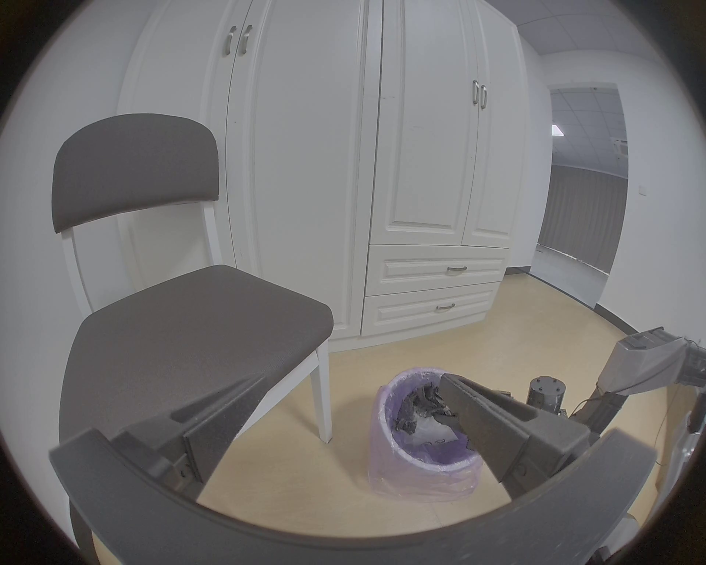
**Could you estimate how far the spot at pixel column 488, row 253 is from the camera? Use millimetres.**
758 millimetres

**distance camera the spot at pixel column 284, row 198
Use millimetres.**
461 millimetres

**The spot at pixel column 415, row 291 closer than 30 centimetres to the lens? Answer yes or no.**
no

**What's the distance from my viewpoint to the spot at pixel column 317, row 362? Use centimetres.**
27.8 centimetres

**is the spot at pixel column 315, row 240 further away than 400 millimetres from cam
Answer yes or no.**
yes

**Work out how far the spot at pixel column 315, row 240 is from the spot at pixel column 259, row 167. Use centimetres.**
24.8 centimetres

